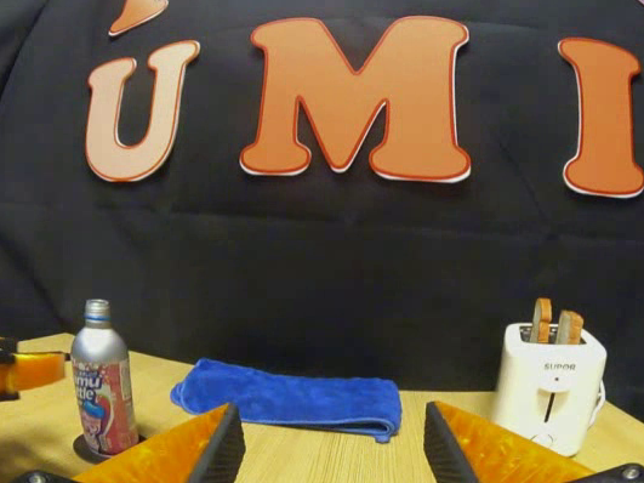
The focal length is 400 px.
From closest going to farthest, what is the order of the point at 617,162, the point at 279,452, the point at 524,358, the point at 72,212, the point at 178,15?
the point at 524,358 < the point at 279,452 < the point at 617,162 < the point at 178,15 < the point at 72,212

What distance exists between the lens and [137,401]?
1.648 feet

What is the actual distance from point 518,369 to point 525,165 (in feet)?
1.093

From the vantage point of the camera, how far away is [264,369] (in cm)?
66.0

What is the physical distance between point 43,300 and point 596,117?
122.5 cm

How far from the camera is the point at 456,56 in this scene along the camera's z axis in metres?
0.520

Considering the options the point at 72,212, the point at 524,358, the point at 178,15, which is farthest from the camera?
the point at 72,212

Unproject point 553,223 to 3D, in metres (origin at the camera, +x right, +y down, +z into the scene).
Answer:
(0.346, -0.030, 0.505)

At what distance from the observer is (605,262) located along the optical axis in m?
0.480

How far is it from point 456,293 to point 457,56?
42.2 cm

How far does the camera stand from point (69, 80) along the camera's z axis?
2.443 feet

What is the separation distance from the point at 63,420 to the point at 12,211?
65.9cm

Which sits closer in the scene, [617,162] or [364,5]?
[617,162]

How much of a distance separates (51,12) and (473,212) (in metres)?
1.367

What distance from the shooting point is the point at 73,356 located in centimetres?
31.8

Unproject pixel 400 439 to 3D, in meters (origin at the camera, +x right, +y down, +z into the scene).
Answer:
(0.102, 0.294, 0.437)

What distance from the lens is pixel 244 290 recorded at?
651 millimetres

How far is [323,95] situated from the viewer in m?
0.584

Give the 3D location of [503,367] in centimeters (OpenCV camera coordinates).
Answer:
(21.1, 16.6, 39.4)

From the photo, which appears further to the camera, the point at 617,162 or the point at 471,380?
the point at 471,380

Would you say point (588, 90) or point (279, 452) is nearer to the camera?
point (279, 452)

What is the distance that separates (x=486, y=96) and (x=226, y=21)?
0.513m

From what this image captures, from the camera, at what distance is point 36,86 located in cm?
78.8
